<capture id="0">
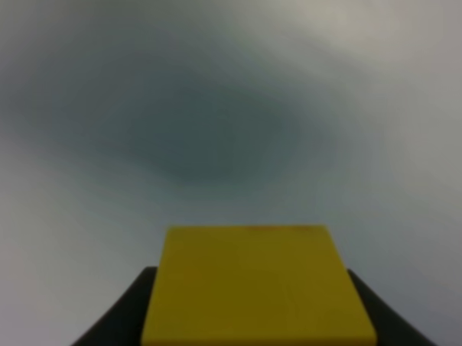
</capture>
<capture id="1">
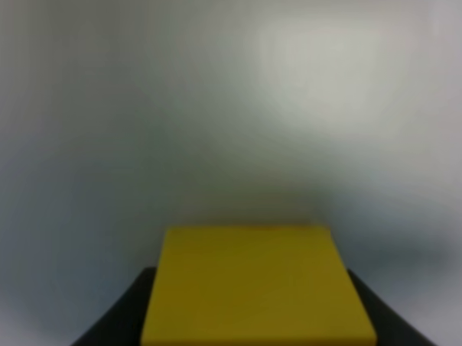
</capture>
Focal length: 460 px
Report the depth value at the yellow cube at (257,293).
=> Approx. 96 mm.
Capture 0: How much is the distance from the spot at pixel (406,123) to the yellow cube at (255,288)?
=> Approx. 131 mm.
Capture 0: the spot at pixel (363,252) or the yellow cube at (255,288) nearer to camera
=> The yellow cube at (255,288).
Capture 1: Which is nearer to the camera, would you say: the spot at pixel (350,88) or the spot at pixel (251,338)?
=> The spot at pixel (251,338).
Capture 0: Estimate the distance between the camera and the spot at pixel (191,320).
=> Approx. 83 mm.
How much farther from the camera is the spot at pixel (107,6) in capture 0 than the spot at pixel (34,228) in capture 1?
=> 51 mm.
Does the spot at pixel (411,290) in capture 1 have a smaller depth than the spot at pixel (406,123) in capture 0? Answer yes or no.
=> Yes.
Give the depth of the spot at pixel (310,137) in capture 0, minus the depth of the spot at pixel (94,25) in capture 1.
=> 84 mm.
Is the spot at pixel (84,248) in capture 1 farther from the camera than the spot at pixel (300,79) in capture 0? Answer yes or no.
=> No.
